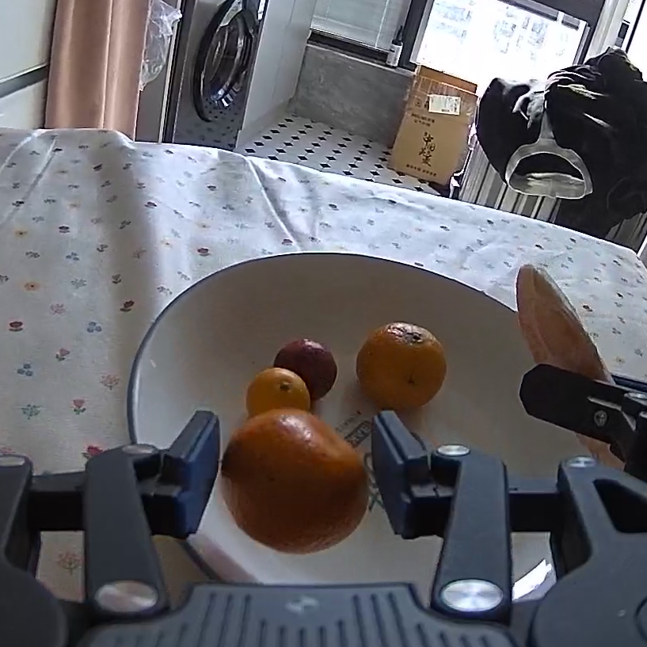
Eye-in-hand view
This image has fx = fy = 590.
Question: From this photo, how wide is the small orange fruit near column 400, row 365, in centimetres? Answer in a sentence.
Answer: Width-wise, the small orange fruit near column 400, row 365 comes in at 4 cm.

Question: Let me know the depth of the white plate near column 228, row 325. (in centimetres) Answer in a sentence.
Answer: From the viewpoint of this photo, the white plate near column 228, row 325 is 25 cm away.

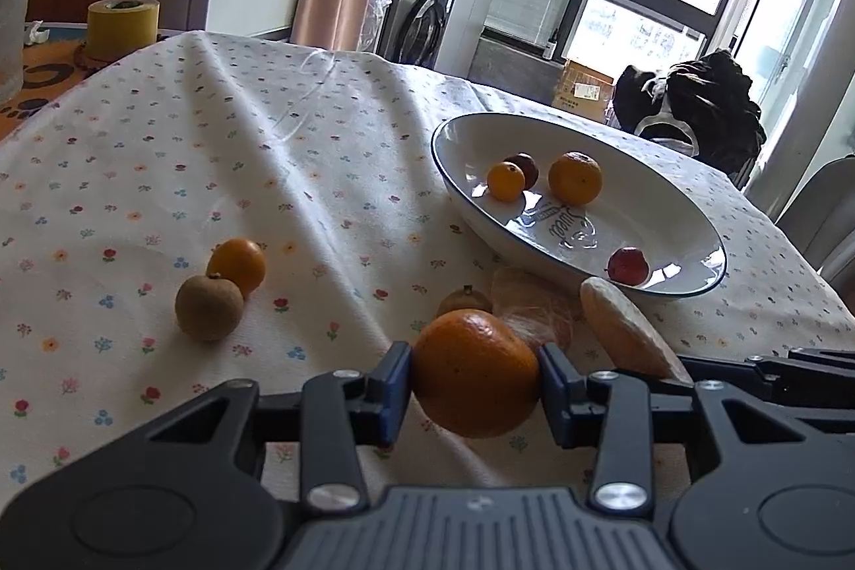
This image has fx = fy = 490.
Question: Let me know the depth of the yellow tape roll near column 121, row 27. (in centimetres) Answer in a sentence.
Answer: From the viewpoint of this photo, the yellow tape roll near column 121, row 27 is 34 cm away.

